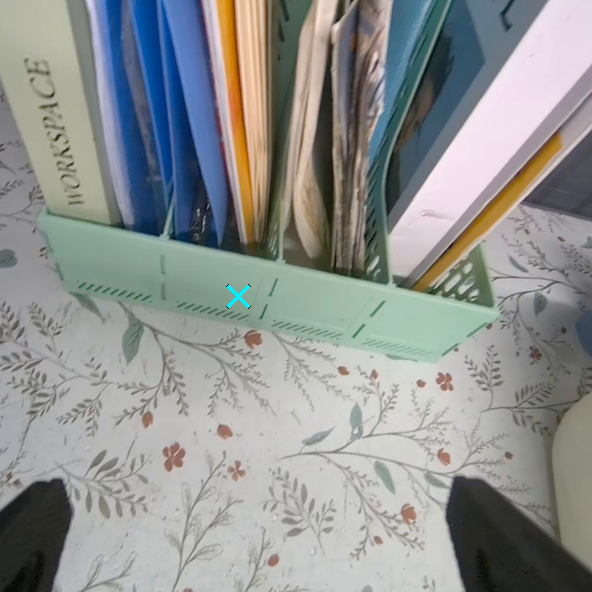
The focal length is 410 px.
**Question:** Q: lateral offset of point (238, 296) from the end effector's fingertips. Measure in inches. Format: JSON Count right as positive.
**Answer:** {"right_in": -0.4}

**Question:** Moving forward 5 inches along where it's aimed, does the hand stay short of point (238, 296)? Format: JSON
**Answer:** {"value": true}

